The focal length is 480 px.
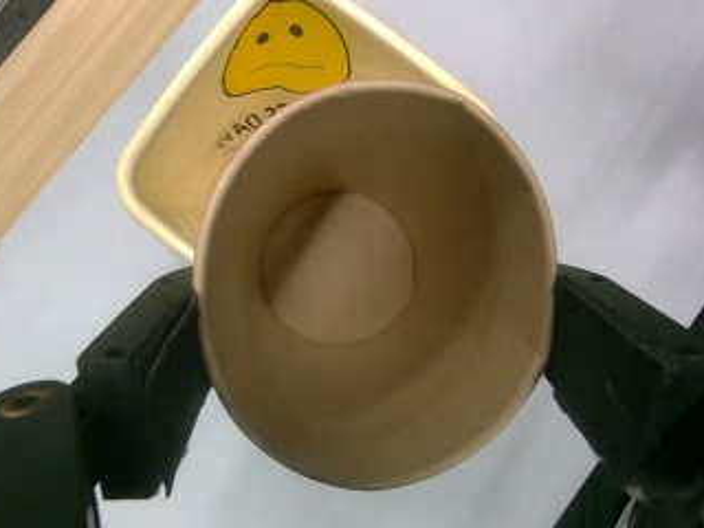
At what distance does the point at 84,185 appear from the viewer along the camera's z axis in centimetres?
36.2

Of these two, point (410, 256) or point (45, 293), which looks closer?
point (410, 256)

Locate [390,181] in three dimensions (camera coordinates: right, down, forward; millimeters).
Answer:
(9, -20, 117)

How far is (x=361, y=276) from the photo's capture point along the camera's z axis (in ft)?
0.467

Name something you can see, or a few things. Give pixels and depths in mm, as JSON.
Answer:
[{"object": "cup", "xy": [375, 287], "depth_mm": 143}]

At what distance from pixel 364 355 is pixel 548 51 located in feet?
1.267

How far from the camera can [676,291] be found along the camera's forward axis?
42.0 cm

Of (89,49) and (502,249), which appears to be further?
(89,49)

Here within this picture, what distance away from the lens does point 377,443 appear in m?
0.088

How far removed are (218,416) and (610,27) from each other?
0.464 metres

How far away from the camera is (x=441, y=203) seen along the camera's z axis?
0.349 feet

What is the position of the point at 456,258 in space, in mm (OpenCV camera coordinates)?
(24, -1, 111)

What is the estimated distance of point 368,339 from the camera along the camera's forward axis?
0.463 feet

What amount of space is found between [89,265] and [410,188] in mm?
331

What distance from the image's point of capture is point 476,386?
9.0 centimetres

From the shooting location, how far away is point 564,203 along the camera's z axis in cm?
40.9

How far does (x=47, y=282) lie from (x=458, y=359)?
365mm

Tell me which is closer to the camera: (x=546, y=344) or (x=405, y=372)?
(x=546, y=344)
